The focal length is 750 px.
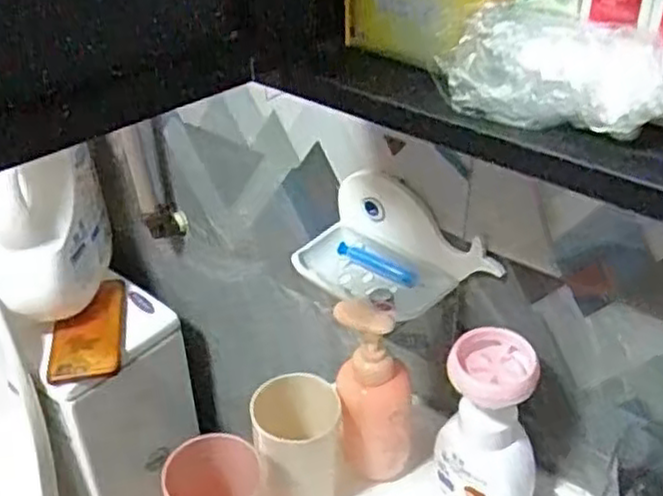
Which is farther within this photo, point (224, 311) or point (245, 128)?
point (224, 311)

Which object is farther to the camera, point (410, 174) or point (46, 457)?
point (46, 457)

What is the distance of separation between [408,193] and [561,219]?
136 mm

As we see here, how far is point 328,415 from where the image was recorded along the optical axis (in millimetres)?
592

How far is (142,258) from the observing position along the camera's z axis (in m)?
0.905

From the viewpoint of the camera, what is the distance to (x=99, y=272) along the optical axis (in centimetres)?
85.9

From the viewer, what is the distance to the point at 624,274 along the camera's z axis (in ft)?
1.681

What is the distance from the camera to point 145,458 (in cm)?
86.8

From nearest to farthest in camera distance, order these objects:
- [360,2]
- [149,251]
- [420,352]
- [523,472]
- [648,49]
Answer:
[648,49] → [360,2] → [523,472] → [420,352] → [149,251]

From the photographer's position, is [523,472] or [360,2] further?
[523,472]

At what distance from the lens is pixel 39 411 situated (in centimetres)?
84.9

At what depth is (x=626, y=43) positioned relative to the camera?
37.4 cm

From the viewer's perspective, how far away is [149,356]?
2.736ft

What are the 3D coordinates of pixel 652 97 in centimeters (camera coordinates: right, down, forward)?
(15.5, -7.3, 35.6)

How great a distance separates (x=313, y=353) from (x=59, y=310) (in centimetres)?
29.1

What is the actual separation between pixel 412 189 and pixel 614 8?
0.795ft

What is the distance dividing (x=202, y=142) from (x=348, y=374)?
296 mm

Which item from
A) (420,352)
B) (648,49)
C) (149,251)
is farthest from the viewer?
(149,251)

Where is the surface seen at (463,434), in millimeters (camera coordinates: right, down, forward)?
(101, 143, 571)

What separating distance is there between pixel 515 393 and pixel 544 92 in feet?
0.748

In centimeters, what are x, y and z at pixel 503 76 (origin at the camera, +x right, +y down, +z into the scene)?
(9.2, -9.2, 39.8)

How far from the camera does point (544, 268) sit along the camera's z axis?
0.546 m

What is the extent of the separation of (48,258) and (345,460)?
0.409 metres
